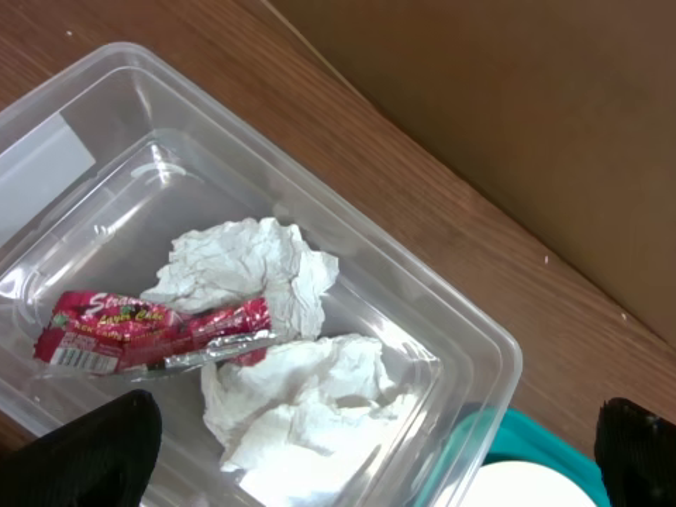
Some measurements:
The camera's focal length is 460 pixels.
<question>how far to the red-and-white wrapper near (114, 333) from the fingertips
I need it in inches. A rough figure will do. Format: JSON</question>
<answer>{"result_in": 10}</answer>
